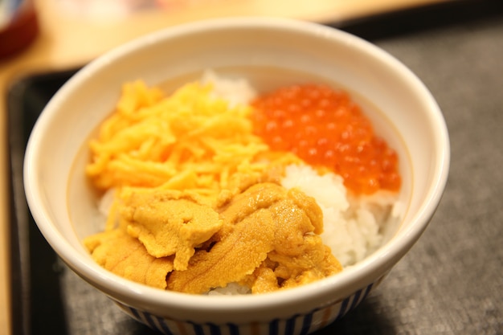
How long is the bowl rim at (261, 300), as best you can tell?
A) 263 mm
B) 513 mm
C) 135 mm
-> C
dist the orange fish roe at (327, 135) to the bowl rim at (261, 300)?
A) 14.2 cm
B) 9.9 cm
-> B
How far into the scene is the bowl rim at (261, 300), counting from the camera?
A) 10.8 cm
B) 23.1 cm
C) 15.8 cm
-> B
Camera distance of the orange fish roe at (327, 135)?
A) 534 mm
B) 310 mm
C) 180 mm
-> B
